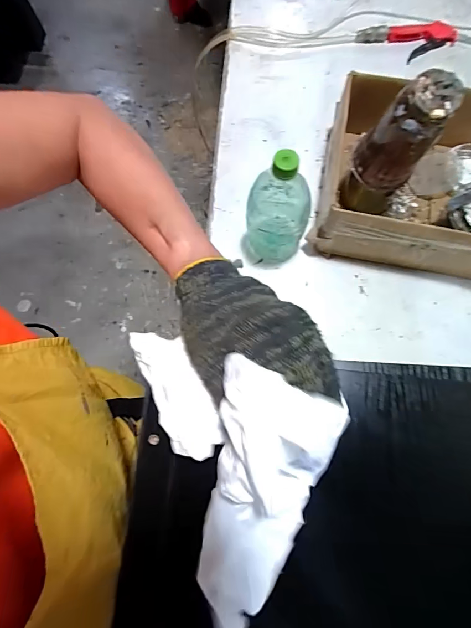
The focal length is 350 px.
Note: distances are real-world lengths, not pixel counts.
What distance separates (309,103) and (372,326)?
1.445 ft

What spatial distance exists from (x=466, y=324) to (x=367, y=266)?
0.574 feet

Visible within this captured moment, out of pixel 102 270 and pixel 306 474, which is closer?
pixel 306 474

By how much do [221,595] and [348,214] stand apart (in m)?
0.411

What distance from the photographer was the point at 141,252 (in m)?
1.497

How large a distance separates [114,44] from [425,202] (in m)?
2.266

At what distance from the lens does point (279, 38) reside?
2.238 ft

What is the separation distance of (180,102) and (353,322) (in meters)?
1.719

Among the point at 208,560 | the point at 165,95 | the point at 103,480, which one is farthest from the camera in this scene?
the point at 165,95

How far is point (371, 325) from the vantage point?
20.79 inches

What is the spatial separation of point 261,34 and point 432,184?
1.555 ft

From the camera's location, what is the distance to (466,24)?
0.680 meters

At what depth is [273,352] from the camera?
0.229 metres

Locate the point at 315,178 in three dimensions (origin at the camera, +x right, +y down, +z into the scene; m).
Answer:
(0.145, -0.246, 0.604)

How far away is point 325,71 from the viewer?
25.63 inches

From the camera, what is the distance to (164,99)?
173.6cm

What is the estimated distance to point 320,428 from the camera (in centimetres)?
19.2

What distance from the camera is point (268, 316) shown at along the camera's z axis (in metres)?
0.238

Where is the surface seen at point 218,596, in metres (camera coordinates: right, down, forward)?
(-0.010, 0.177, 0.231)

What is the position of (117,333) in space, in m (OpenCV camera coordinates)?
(-0.473, 0.074, 1.436)

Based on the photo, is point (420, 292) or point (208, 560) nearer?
point (208, 560)

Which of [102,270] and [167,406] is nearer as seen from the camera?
[167,406]

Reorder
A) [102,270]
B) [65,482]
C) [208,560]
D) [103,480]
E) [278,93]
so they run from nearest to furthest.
[65,482] → [208,560] → [103,480] → [278,93] → [102,270]
